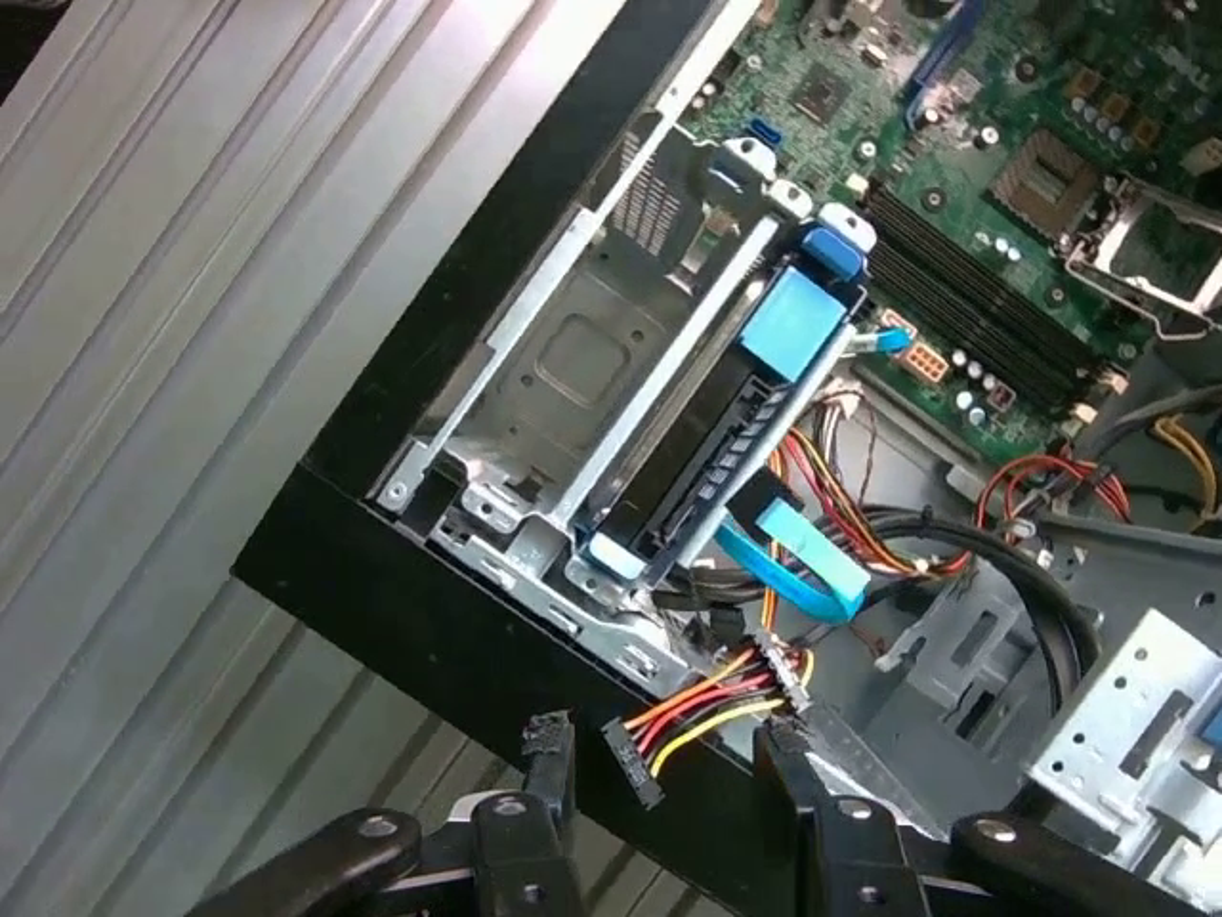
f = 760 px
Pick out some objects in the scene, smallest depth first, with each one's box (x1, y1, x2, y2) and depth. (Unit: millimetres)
1. multicolored power cable: [624, 648, 815, 779], 203 mm
2. silver metal bracket: [430, 518, 695, 697], 206 mm
3. silver metal bracket: [447, 437, 533, 535], 214 mm
4. silver metal bracket: [1027, 611, 1222, 911], 219 mm
5. silver metal bracket: [874, 569, 1022, 711], 323 mm
6. black cable bundle: [1079, 384, 1222, 460], 347 mm
7. black RAM slot: [871, 243, 1083, 411], 352 mm
8. black RAM slot: [869, 187, 1104, 394], 354 mm
9. silver metal bracket: [1065, 180, 1222, 340], 354 mm
10. green motherboard: [684, 0, 1222, 464], 355 mm

